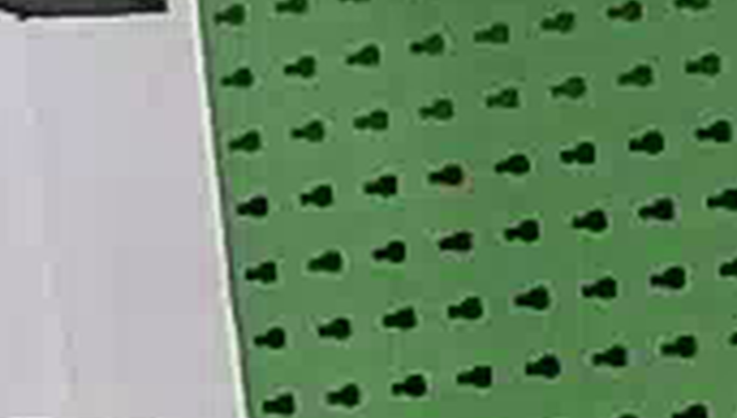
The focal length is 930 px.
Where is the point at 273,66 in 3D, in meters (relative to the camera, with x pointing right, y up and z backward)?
(-0.068, 0.108, -0.739)

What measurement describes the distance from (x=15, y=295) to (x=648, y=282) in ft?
1.30

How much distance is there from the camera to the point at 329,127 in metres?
0.72

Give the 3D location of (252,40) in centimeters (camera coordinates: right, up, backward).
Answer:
(-8.4, 12.9, -74.5)

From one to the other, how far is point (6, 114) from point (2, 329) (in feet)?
0.38

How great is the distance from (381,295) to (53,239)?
23.7cm

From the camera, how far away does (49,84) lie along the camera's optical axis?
574 millimetres

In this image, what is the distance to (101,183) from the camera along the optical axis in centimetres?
60.3

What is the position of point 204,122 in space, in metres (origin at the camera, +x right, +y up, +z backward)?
(-0.118, 0.065, -0.739)

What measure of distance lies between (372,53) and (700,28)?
24.9 cm

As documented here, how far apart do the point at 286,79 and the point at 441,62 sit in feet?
0.39

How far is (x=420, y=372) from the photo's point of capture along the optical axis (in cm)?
68.7

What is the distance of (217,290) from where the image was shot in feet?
2.35

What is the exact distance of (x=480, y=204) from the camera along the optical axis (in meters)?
0.69

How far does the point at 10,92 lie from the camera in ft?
1.78

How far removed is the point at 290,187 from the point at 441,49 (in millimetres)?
155

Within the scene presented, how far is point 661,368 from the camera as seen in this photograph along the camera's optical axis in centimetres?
64.0

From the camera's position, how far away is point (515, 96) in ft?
2.28
